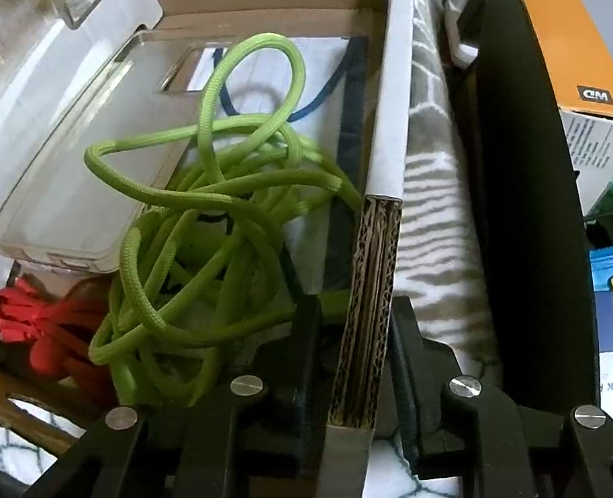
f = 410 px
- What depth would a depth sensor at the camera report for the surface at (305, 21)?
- That's 8.6 inches.
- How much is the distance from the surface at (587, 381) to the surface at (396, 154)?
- My estimate is 3.1 inches.
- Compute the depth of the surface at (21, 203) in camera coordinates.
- About 6.5 inches from the camera.
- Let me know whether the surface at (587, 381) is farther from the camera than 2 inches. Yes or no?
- yes
